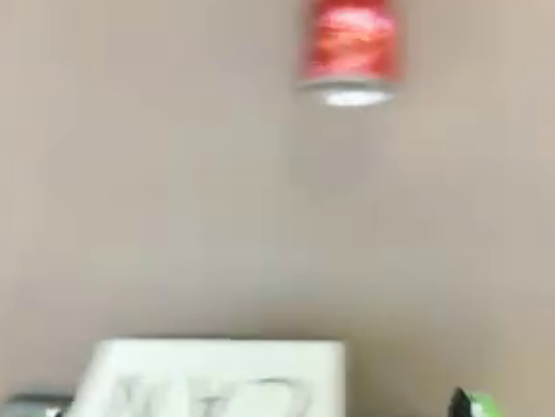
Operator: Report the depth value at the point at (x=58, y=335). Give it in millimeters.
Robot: 390 mm.
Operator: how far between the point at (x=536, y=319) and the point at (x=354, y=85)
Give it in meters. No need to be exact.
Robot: Just about 0.17 m.
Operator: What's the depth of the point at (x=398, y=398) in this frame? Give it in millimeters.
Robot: I'd say 391 mm.
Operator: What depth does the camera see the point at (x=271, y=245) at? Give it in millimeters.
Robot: It's about 394 mm away.
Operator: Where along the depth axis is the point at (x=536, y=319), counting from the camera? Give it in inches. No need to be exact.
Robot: The camera is 16 in from the point at (x=536, y=319).
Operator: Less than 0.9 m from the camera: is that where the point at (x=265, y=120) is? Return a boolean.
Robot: True
